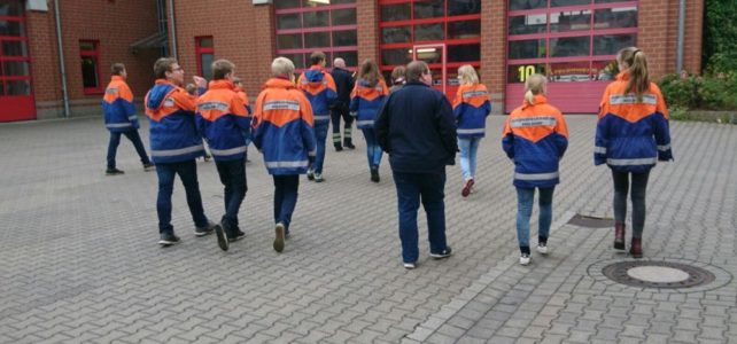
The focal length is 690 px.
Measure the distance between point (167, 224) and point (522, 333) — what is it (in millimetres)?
3879

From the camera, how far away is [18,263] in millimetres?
6422

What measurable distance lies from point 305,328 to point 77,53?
23271 millimetres

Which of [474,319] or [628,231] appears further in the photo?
[628,231]

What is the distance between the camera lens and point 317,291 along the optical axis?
525 centimetres

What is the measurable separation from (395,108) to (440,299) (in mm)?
1643

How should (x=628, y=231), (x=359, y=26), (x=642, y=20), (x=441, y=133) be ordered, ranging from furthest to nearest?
(x=359, y=26), (x=642, y=20), (x=628, y=231), (x=441, y=133)

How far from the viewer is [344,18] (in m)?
21.7

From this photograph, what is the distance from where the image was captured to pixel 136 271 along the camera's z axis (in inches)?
236

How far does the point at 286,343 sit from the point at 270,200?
16.0 feet

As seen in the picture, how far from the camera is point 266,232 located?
7.26m

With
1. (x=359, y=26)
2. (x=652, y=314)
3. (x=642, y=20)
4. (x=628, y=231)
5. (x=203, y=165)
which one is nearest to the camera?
(x=652, y=314)

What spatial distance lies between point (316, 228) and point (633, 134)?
131 inches

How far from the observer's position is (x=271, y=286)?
5.42 meters

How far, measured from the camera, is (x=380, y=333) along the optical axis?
441 cm

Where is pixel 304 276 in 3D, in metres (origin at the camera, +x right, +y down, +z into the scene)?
(-0.52, 0.86, 5.64)

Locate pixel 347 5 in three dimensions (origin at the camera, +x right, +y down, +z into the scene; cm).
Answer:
(-66, -523, 2152)

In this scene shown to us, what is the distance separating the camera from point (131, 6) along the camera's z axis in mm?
26984

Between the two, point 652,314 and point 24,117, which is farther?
point 24,117

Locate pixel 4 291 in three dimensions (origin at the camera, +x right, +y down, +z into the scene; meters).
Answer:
(-2.96, 0.97, 5.59)

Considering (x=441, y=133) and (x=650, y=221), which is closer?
(x=441, y=133)

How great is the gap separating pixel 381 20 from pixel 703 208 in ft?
47.8

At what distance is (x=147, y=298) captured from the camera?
5215 mm
